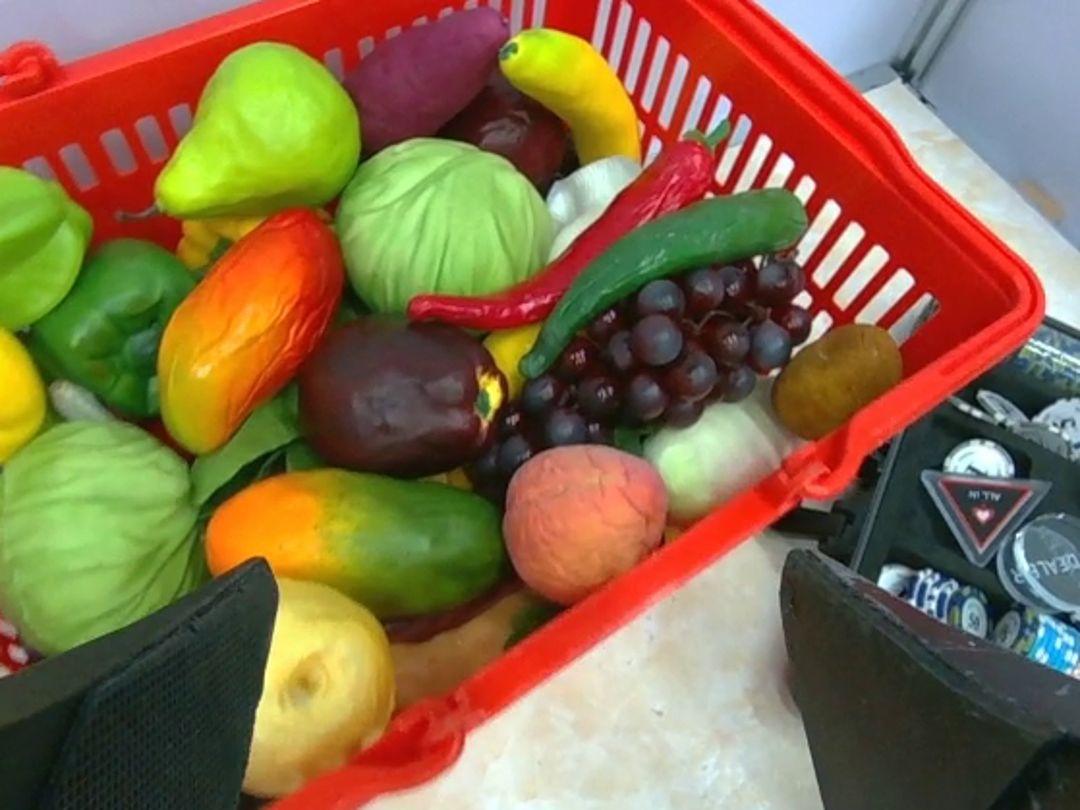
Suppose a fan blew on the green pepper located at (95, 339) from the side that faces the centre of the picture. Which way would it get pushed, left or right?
Left
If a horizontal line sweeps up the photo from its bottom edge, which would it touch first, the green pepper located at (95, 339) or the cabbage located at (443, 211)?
The green pepper
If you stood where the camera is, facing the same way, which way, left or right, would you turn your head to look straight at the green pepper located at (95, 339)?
Left
